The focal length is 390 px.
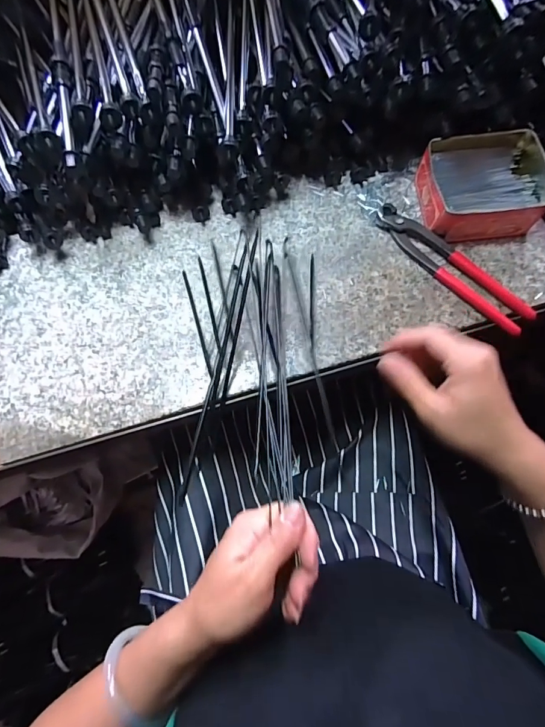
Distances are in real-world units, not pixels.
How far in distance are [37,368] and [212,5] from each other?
446 mm

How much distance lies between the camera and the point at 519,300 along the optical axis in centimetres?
41.3

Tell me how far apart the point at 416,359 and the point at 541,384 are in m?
0.92

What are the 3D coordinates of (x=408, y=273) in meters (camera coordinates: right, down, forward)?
(0.152, -0.099, 0.437)

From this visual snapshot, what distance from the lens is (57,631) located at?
2.988 feet

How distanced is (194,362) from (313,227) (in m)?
0.21

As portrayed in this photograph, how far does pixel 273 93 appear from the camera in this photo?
37.8cm

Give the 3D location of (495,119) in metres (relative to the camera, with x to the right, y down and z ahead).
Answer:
(0.225, -0.244, 0.402)

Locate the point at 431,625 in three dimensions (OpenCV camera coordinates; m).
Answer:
(0.124, 0.204, 0.288)

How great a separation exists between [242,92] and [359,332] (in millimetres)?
277

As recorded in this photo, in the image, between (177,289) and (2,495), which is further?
(2,495)

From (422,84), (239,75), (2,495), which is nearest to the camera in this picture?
(422,84)

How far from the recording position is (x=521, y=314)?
41.1 centimetres

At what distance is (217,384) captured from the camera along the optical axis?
38.4 cm

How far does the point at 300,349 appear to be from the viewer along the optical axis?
1.336 feet

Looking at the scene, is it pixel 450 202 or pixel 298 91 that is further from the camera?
pixel 450 202

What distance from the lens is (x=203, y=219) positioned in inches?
17.70

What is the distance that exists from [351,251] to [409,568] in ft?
1.19

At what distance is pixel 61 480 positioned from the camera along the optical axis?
0.78 meters

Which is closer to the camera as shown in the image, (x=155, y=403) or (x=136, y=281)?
(x=155, y=403)

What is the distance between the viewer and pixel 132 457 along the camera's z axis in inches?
35.07

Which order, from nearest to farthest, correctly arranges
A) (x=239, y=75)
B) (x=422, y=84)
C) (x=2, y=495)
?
(x=422, y=84) → (x=239, y=75) → (x=2, y=495)

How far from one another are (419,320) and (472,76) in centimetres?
23.6
